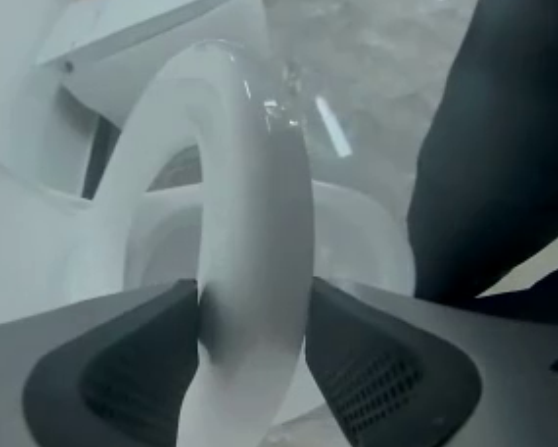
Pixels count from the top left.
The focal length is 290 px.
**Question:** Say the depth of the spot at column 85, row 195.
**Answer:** 927 mm

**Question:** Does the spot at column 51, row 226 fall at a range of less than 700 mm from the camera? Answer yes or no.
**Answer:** Yes

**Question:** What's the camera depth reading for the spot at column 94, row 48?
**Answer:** 588 mm

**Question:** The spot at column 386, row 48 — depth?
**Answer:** 985 mm

